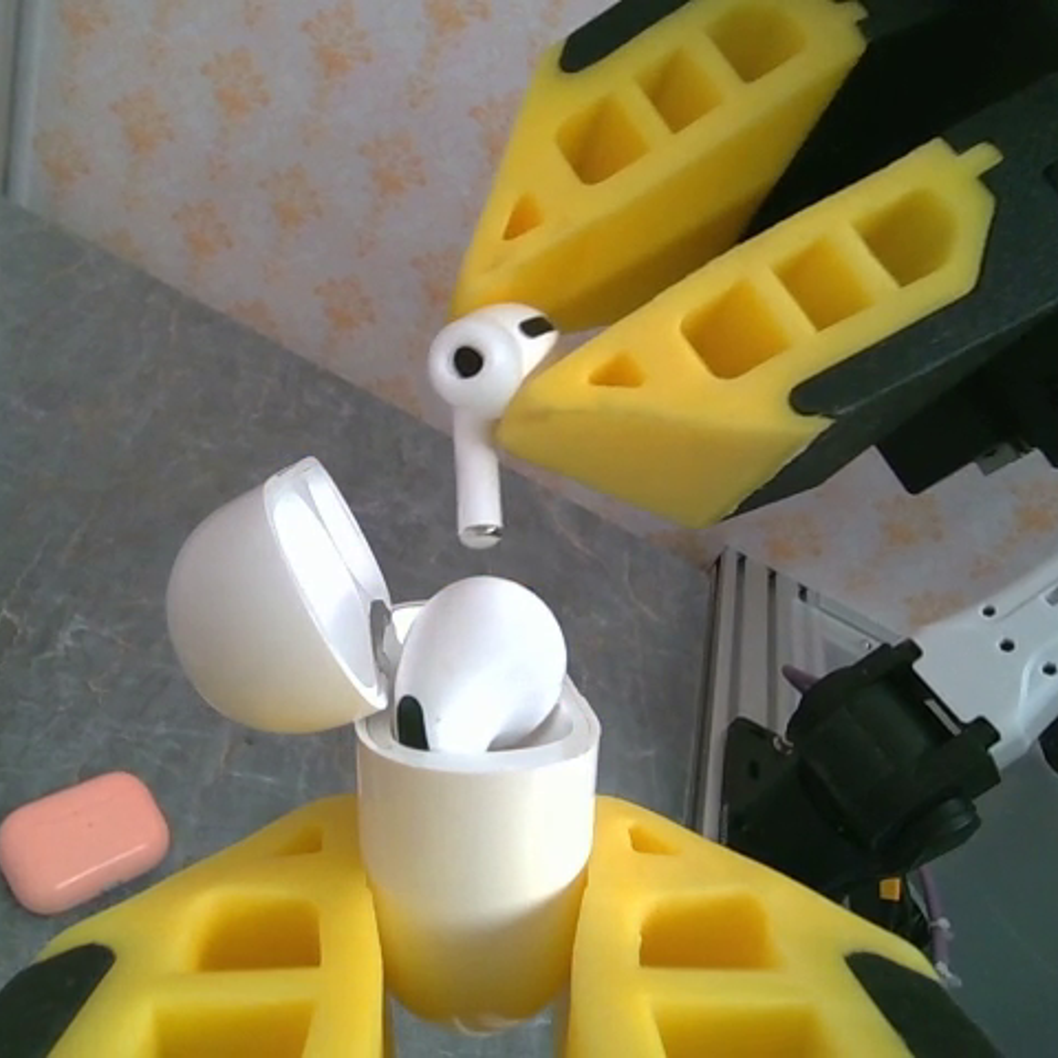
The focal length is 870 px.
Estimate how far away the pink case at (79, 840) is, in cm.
33.9
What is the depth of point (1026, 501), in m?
0.66
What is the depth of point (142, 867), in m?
0.34
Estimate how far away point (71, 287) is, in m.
0.66
